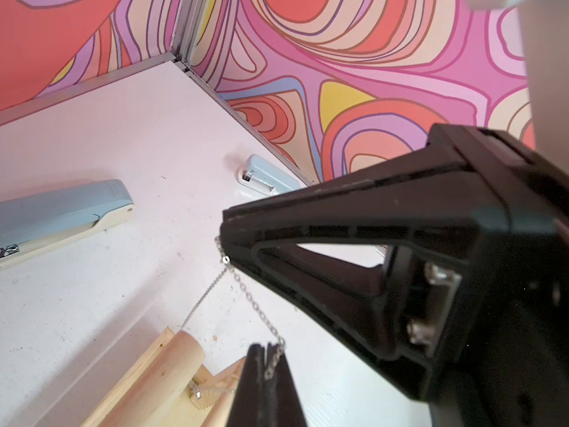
point [238, 100] observed depth (cm) = 65.9
point [389, 198] vs point [240, 116] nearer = point [389, 198]
lens-to-point [226, 222] distance (cm) = 11.1
3D dist point [205, 33] to point [389, 198] (cm) = 64.7
deeper of point [205, 33] and point [382, 356] = point [205, 33]
